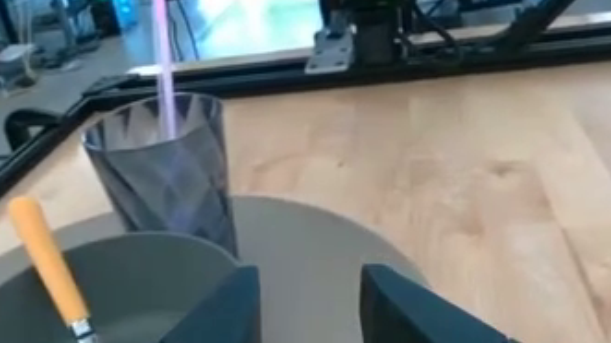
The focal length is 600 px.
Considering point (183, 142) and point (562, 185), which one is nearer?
point (183, 142)

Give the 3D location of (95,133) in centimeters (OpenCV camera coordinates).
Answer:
(-14.3, -2.6, 39.5)

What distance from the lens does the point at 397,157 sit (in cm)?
55.9

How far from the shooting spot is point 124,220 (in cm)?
38.9

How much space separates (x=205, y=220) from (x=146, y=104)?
11.1 cm

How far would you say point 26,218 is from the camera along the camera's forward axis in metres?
0.358

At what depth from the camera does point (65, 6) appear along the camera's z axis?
4.350m

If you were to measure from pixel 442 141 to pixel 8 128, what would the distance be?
529mm

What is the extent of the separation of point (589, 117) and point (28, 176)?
0.573 metres

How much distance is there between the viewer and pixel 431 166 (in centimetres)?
53.5

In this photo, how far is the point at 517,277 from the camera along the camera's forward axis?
1.269 ft

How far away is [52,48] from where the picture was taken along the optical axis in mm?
4367

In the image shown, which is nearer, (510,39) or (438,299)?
(438,299)

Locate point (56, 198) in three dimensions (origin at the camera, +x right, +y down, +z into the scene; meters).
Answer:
(-0.250, 0.027, 0.578)

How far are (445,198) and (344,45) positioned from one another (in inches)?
12.07

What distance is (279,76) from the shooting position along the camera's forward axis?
76.2 cm

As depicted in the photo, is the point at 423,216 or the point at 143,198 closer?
the point at 143,198

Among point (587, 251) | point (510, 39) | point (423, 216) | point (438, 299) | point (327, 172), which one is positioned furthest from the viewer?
point (510, 39)

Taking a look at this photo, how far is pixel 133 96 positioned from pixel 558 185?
541 mm

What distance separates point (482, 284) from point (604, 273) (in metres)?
0.071

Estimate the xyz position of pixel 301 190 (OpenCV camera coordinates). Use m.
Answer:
(-0.005, 0.017, 0.524)

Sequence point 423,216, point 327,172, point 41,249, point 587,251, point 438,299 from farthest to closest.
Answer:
point 327,172, point 423,216, point 587,251, point 41,249, point 438,299

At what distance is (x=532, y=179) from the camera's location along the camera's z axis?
0.492 m
